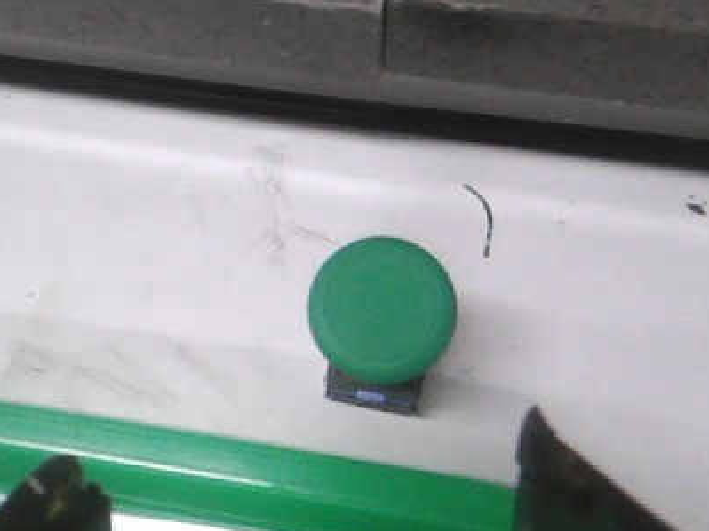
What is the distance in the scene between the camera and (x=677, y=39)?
8.89 inches

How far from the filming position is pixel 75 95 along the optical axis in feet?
1.061

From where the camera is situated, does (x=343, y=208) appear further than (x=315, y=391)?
Yes

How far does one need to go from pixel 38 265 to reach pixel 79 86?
0.236ft

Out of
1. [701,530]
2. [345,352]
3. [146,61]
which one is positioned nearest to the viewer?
[345,352]

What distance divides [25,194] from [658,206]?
0.222m

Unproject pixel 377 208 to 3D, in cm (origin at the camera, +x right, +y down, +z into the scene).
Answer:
(0.8, -2.0, 30.9)

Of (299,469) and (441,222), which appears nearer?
(299,469)

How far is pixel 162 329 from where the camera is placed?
294 millimetres

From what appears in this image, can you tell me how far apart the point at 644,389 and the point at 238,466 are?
0.436 ft

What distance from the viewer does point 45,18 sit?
0.836 feet

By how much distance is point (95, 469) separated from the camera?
0.837 feet

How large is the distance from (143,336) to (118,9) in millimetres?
108

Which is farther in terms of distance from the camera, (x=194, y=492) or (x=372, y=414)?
(x=372, y=414)

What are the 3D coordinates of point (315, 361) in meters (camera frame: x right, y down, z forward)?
(-0.013, 0.032, 0.291)

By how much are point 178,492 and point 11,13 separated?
15.2cm

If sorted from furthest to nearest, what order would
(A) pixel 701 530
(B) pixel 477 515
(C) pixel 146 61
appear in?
(C) pixel 146 61
(A) pixel 701 530
(B) pixel 477 515

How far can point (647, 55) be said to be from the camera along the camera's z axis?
0.234 meters

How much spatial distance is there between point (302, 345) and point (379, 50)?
0.334 feet

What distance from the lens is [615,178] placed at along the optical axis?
1.025 ft

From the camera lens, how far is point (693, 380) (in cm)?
29.0

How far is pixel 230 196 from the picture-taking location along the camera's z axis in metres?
0.310

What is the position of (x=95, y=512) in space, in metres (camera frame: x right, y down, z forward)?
(-0.032, 0.030, 0.106)
